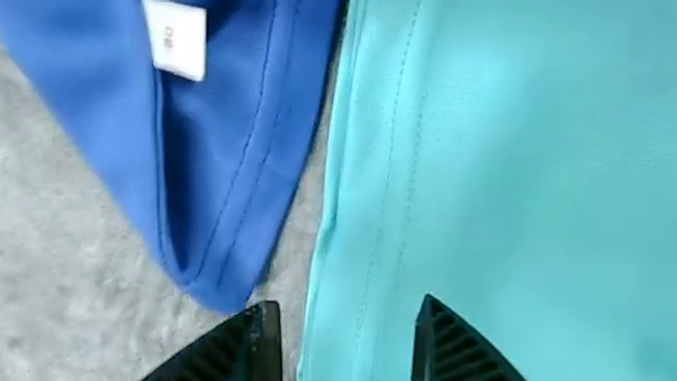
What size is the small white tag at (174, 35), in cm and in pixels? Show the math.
Real span ≈ 1.5 cm
Edge pixels: (174, 3), (174, 74)
Apparent span = 74 − 3 = 71 px
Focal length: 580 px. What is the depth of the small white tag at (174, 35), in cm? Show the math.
Depth = focal length × real span ÷ apparent span = 580 × 1.5 ÷ 71 = 12.3 cm
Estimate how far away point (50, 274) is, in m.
0.165
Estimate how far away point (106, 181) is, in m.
0.148
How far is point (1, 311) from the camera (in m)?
0.168
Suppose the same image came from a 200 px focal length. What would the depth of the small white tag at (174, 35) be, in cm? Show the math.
Depth = focal length × real span ÷ apparent span = 200 × 1.5 ÷ 71 = 4.2 cm
